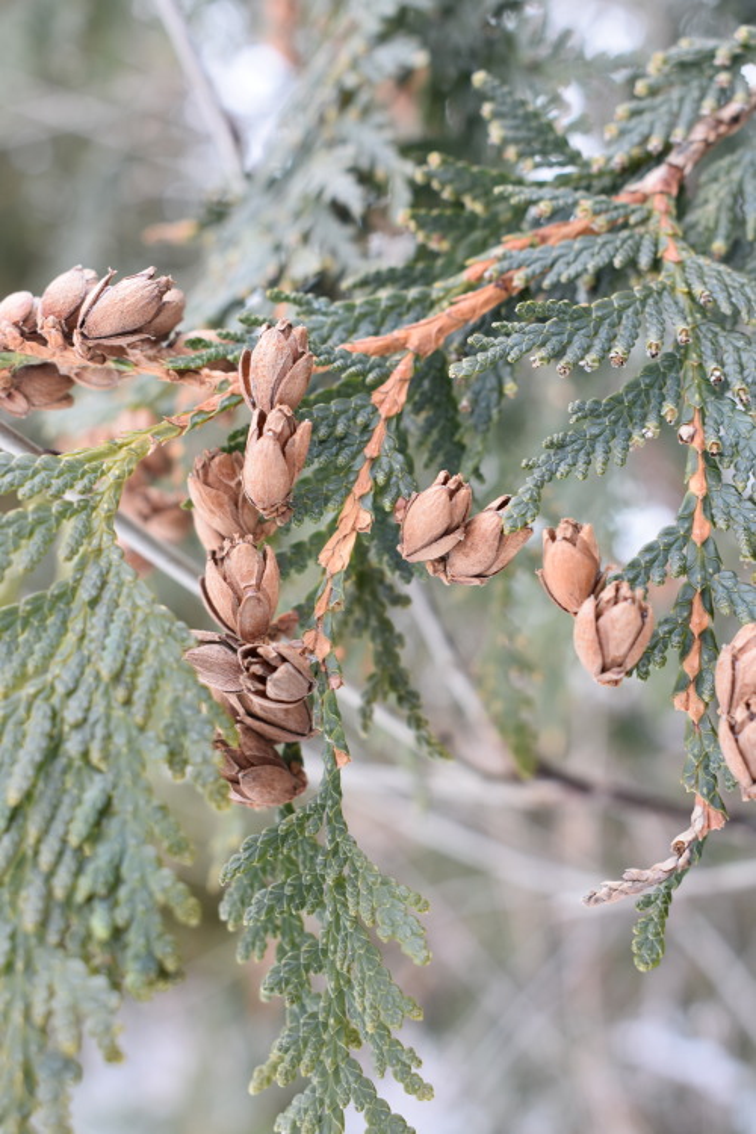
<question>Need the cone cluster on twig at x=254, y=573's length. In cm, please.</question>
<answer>4.8 cm</answer>
